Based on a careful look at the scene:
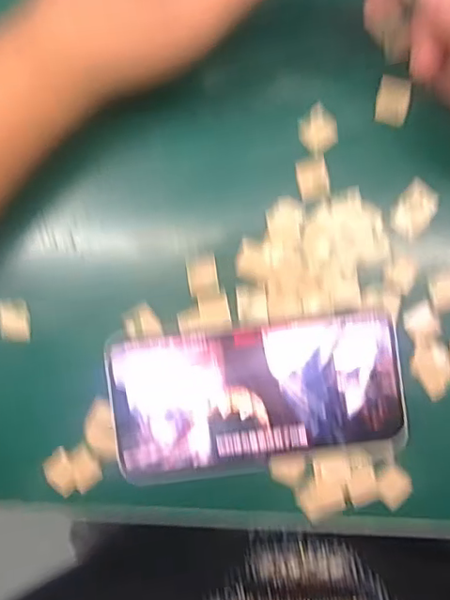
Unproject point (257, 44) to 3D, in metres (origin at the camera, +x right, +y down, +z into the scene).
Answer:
(0.021, -0.166, 0.359)

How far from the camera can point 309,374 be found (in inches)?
11.31

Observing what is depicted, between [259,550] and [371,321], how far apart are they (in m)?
0.134

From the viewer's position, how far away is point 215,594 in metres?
0.283

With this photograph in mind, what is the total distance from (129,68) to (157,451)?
18.2cm

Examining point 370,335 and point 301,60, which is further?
point 301,60

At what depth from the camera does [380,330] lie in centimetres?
28.6

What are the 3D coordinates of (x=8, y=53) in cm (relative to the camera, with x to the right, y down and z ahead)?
(-8.5, -9.7, 21.5)

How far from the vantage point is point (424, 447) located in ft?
0.982

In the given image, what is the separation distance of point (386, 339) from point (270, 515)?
0.367ft

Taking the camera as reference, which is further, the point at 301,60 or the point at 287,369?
the point at 301,60

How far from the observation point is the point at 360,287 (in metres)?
0.292

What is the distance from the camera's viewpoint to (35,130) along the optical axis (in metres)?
0.233

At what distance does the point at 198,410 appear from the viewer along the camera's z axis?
0.939ft

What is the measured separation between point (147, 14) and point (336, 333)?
0.169 metres

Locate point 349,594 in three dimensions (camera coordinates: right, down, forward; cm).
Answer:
(6.2, 14.7, 29.4)

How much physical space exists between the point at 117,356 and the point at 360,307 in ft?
0.411

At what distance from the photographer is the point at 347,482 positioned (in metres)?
0.298

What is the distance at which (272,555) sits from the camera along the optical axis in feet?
0.996

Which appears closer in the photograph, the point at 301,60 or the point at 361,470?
the point at 361,470

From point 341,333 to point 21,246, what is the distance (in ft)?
0.616
